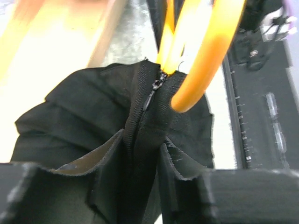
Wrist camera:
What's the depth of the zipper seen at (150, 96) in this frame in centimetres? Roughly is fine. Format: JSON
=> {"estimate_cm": 10}
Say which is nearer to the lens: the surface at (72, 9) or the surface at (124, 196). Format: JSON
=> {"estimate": "surface at (124, 196)"}
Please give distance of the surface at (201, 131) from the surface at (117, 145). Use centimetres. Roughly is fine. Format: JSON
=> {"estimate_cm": 26}
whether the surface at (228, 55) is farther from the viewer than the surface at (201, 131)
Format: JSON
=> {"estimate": true}
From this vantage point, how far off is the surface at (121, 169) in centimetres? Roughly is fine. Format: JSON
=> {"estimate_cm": 11}
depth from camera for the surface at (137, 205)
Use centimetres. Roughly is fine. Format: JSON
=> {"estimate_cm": 12}
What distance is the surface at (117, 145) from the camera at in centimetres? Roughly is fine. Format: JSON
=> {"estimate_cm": 11}
